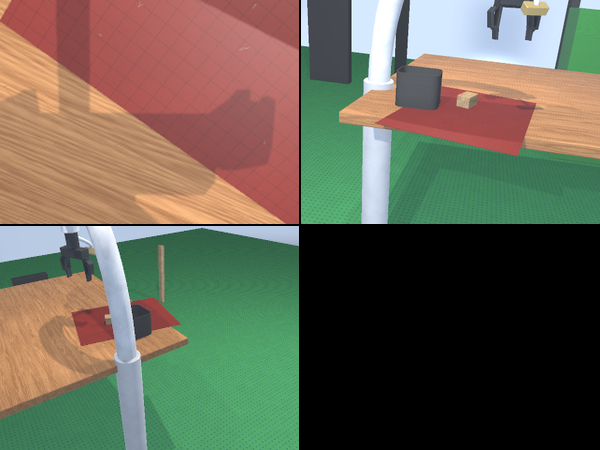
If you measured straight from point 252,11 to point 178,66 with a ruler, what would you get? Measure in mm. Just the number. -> 47
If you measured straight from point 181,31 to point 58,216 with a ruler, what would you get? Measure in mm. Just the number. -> 146
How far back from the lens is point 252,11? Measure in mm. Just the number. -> 257
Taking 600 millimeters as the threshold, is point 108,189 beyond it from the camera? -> no
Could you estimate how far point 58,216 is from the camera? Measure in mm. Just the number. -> 326
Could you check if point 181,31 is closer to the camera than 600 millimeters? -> yes
